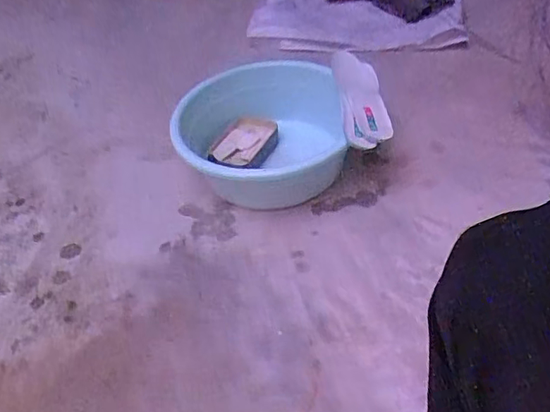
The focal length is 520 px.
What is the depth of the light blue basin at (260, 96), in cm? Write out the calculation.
Edge pixels: (170, 134), (345, 135)
Physical size ≈ 30.8 cm
Apparent size = √((345 − 170)² + (135 − 134)²) = 175 px
Distance from the camera = focal length × physical size ÷ apparent size = 520 × 30.8 ÷ 175 = 91.5 cm
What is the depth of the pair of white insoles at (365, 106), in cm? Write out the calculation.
Edge pixels: (349, 52), (369, 149)
Physical size ≈ 17.1 cm
Apparent size = √((369 − 349)² + (149 − 52)²) = 99 px
Distance from the camera = focal length × physical size ÷ apparent size = 520 × 17.1 ÷ 99 = 89.8 cm
